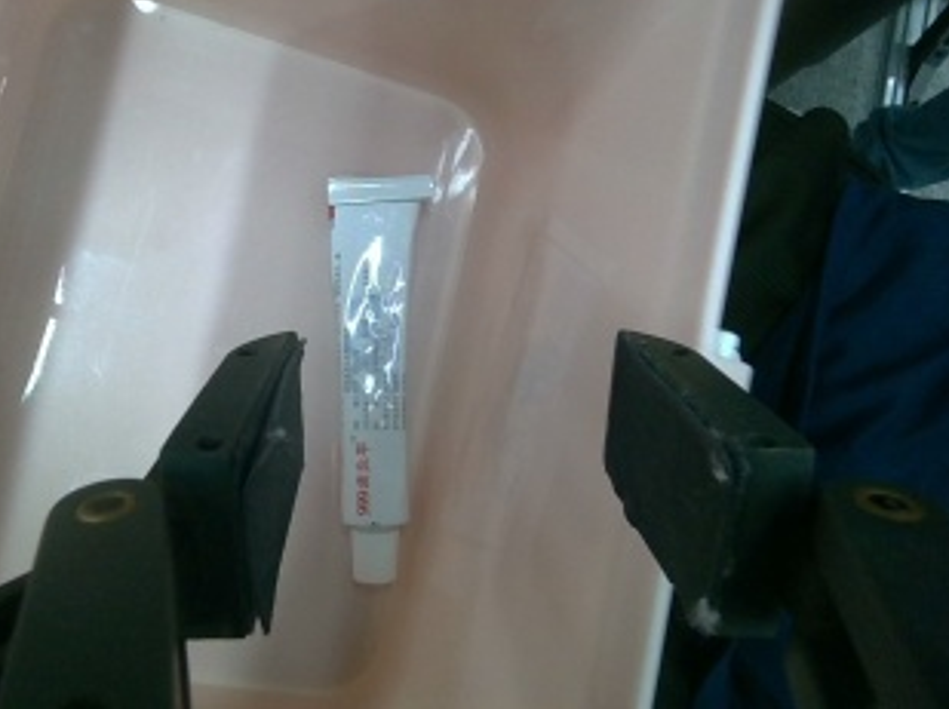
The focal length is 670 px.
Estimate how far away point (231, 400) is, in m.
0.083
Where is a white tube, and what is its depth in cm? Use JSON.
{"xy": [373, 204], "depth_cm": 21.8}
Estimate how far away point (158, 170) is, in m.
0.207
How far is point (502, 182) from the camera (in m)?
0.225
